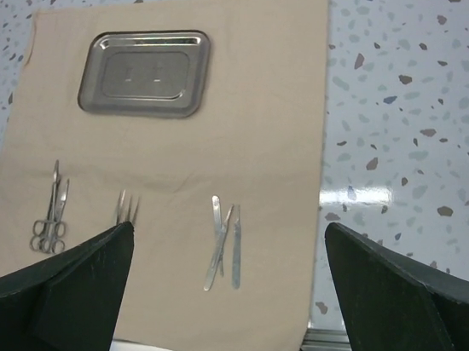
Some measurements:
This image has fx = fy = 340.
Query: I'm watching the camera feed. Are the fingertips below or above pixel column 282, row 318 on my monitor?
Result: above
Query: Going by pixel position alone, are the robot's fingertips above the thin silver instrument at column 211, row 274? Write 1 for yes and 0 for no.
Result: 1
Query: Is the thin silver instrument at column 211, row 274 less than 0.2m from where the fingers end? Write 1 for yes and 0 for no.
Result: 0
